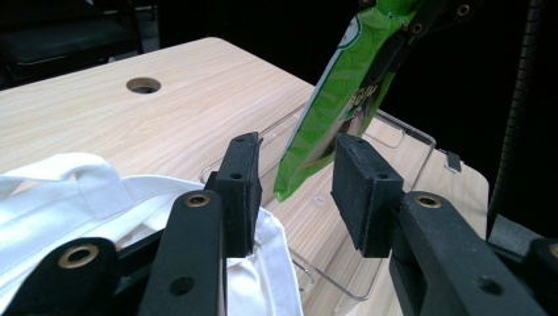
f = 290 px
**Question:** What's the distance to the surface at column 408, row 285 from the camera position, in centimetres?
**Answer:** About 7.1 cm from the camera.

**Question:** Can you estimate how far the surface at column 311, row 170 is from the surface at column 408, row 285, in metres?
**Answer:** ~0.135 m

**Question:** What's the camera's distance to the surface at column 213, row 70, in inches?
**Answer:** 20.4 in.

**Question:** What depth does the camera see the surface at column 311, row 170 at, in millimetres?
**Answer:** It's 204 mm away.

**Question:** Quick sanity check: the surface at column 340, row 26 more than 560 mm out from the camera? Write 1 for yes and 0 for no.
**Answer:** 1

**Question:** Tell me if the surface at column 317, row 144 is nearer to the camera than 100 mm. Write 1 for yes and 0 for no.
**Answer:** 0

